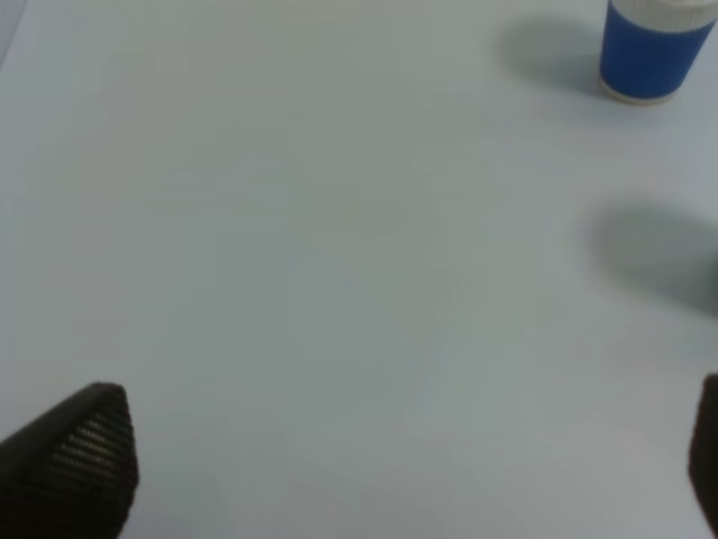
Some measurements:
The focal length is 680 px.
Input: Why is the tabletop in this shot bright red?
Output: The tabletop isn't red, it's a pale grey-white.
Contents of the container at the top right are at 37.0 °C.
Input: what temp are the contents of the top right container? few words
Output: 37.0 °C
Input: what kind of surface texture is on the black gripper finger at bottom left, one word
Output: Ribbed
Input: What depth would a depth sensor at the camera report for the cup at [651, 47]? (Unit: cm) Digits only.
Output: 39.5
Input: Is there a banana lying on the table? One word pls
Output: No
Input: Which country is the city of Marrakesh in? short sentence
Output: Marrakesh is in Morocco.
